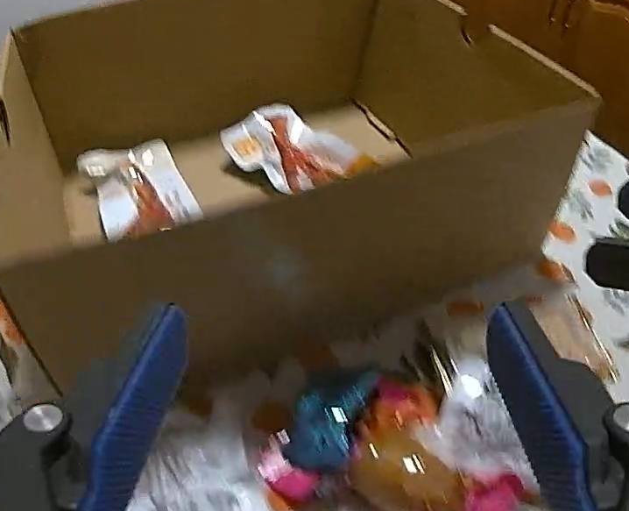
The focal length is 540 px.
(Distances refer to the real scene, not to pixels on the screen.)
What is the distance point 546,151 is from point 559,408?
0.213m

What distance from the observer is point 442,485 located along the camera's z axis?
20.8cm

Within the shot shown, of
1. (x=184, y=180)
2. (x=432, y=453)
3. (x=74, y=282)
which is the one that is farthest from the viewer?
(x=184, y=180)

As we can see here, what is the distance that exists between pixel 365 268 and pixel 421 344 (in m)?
0.072

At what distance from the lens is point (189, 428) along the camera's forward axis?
23.7 cm

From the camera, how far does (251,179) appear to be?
39.4 centimetres

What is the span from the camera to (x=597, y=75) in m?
1.320

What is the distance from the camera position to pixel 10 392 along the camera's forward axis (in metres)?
0.258

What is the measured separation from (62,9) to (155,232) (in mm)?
2024

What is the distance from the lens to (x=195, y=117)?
0.413 metres

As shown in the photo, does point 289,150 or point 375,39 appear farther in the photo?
point 375,39

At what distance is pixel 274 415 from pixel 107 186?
0.200m

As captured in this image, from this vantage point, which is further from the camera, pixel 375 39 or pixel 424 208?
pixel 375 39

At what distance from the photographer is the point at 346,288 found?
0.259 metres

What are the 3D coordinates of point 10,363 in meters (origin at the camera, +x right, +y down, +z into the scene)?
(-0.173, 0.068, 0.270)

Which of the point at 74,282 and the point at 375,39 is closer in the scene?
the point at 74,282

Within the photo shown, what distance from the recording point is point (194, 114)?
0.410 m

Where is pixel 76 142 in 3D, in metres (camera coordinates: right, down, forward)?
(-0.183, -0.081, 0.377)

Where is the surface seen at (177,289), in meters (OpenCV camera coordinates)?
(-0.053, 0.014, 0.204)

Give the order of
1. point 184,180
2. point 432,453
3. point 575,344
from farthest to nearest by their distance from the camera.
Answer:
1. point 184,180
2. point 575,344
3. point 432,453

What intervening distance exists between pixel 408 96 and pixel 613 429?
370 millimetres

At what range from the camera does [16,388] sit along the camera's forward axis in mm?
260

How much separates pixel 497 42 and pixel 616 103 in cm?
125.4
